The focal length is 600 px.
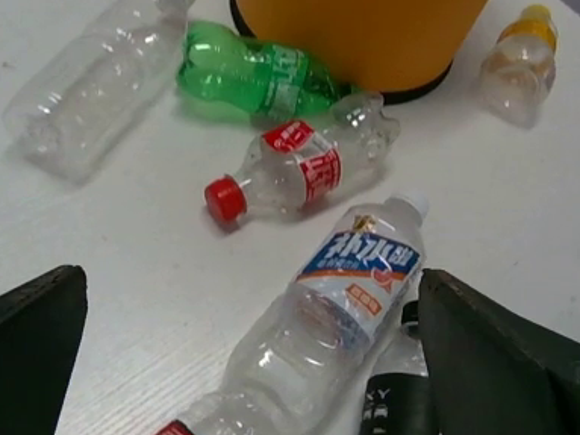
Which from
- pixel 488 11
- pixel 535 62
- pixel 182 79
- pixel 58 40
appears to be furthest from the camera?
pixel 488 11

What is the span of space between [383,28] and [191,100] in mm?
167

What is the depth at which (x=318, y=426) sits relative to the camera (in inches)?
15.11

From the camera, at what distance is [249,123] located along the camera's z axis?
1.639ft

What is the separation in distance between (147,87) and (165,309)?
194mm

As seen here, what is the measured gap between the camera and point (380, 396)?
360 mm

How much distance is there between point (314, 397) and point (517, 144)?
1.141 ft

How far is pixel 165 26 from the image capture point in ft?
1.620

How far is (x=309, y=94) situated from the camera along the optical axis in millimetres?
483

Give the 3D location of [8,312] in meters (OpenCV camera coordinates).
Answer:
(-0.052, 0.018, 0.107)

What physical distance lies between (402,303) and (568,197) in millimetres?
215

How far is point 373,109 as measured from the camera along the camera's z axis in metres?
0.463

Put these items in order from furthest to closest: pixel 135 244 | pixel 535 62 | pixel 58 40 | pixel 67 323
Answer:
pixel 535 62 > pixel 58 40 > pixel 135 244 > pixel 67 323

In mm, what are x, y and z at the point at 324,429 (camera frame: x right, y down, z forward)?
(22, 137, 384)

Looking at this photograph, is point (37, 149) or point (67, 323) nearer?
point (67, 323)

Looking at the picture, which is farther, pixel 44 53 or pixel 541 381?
pixel 44 53

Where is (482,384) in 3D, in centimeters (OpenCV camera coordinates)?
(3.4, 2.9, 10.5)

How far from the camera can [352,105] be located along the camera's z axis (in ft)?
1.513

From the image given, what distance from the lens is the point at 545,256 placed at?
502mm

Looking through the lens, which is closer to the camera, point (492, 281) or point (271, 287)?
point (271, 287)

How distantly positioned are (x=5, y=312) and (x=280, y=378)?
24.4 cm

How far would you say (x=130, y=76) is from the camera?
46.7 centimetres
